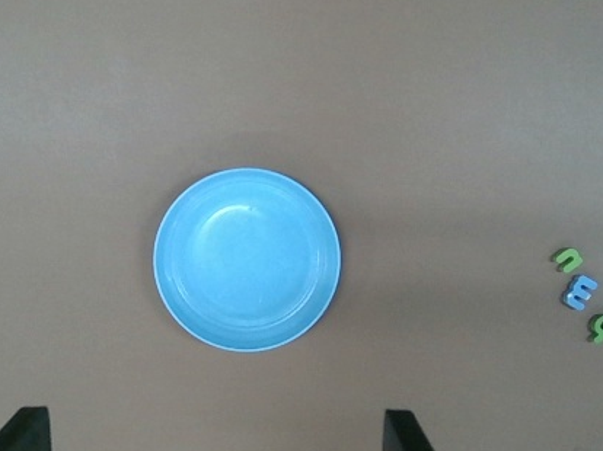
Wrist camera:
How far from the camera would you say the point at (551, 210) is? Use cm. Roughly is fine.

~66 centimeters

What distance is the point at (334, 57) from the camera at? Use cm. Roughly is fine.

~61 centimeters

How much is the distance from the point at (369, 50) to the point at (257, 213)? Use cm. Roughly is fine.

~21 centimeters

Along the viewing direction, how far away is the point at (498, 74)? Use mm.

~632 millimeters

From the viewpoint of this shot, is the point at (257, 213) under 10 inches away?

No

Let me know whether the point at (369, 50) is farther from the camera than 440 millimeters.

Yes

